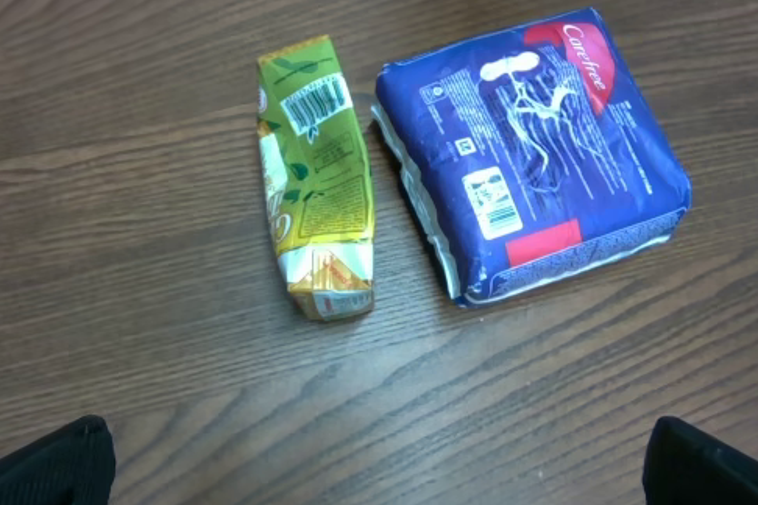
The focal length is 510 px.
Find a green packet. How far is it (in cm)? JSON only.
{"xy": [314, 155], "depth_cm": 24.0}
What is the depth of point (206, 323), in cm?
26.9
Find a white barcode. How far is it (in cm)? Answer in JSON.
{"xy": [487, 189], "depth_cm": 23.6}
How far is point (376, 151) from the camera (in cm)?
30.2
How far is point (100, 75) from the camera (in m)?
0.31
